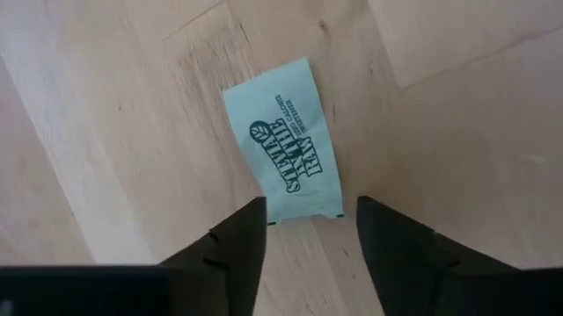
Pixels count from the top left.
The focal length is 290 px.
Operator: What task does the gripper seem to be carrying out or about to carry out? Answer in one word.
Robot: grasping
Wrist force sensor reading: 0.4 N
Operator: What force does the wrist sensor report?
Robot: 0.4 N
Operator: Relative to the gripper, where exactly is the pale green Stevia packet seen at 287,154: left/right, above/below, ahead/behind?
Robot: 0.009 meters left; 0.025 meters up; 0.010 meters back
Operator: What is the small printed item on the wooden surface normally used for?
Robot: sweetening drinks or food
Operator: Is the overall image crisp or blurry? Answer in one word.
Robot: blurry
